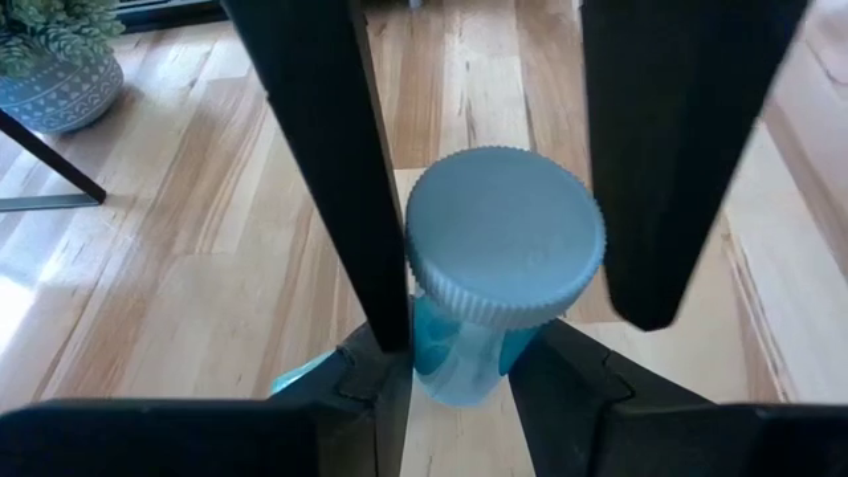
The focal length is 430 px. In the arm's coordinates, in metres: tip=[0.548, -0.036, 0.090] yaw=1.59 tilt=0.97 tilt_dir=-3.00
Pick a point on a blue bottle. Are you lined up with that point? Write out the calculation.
Blue bottle: at (484, 284)
Going straight down, the gripper lands at: (466, 316)
Error right in the image: about 0.007 m
Error up in the image: about -0.017 m (measured parallel to the ground, though from here the point appears above the landing spot)
Image right, in the arm's axes = (cos(yaw), sin(yaw)) = (cos(1.59), sin(1.59)) = (-0.019, 1.000)
Image up, in the arm's axes = (-sin(yaw), cos(yaw)) = (-1.000, -0.019)
Move = error right * image right + error up * image up = 0.007 * (-0.019, 1.000) + (-0.017) * (-1.000, -0.019) = (0.017, 0.007) m
Goal = tip + move = (0.548, -0.036) + (0.017, 0.007) = (0.565, -0.029) m
Length of the move = sqrt(0.017^2 + 0.007^2) = 0.018 m
Lined up (within 0.02 m)? 0.018 < 0.02, so yes
